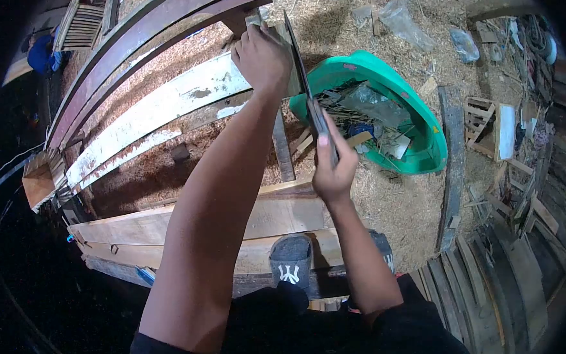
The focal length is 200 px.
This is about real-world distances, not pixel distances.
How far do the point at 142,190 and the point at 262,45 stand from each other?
46.40 inches

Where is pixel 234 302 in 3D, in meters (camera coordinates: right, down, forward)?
(-0.145, 0.360, 0.479)

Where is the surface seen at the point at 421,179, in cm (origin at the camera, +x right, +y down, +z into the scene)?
(77.2, 0.7, 91.3)

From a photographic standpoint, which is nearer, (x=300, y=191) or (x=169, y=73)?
(x=300, y=191)

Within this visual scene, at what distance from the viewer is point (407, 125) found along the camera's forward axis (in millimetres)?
755

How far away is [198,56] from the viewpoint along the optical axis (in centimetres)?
76.1

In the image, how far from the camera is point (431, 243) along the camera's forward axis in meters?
1.043

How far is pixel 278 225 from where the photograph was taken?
0.473 metres

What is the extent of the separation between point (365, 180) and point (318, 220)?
0.613 meters

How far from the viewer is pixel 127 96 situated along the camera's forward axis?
0.840 m

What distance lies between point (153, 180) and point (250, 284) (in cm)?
81.8

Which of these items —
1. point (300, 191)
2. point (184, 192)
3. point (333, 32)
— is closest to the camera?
point (184, 192)

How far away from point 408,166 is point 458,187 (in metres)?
0.445

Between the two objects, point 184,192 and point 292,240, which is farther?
point 292,240

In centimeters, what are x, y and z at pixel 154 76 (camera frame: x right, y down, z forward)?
(-67.1, -52.3, 77.2)

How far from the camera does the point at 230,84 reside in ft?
1.167

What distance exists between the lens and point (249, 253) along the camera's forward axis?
538 mm

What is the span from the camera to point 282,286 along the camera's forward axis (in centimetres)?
43.8

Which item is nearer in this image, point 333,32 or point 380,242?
point 380,242

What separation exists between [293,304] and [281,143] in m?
0.399

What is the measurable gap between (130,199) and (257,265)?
1.166 m

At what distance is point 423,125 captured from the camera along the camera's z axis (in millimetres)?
715

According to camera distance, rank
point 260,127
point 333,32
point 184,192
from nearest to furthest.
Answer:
point 184,192 < point 260,127 < point 333,32
